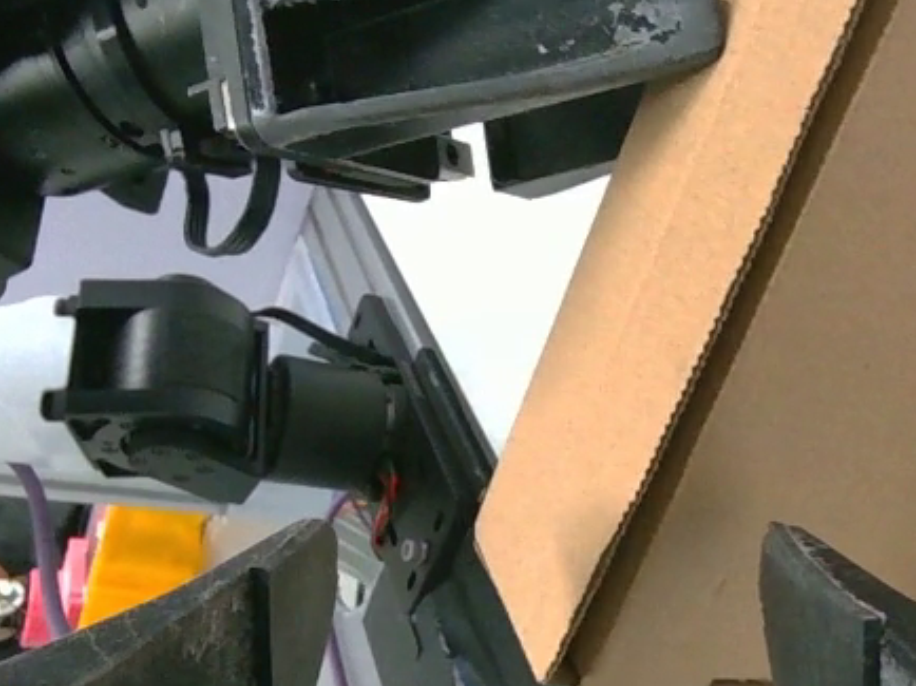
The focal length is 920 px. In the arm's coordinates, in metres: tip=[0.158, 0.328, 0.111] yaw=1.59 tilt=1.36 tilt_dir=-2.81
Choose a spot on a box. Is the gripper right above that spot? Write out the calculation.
Box: at (898, 191)
Where the gripper would land: (622, 555)
Error right in the image ≈ 0.051 m
Error up in the image ≈ 0.051 m
Image right, in the arm's axes = (cos(yaw), sin(yaw)) = (cos(1.59), sin(1.59)) = (-0.019, 1.000)
Image up, in the arm's axes = (-sin(yaw), cos(yaw)) = (-1.000, -0.019)
Move = error right × image right + error up × image up = 0.051 × (-0.019, 1.000) + 0.051 × (-1.000, -0.019) = (-0.052, 0.050) m
Goal = tip + move = (0.158, 0.328) + (-0.052, 0.050) = (0.106, 0.378) m
Length of the move = √((-0.052)² + 0.050²) = 0.072 m
Lined up (within 0.02 m)? 0.072 ≥ 0.02, so no
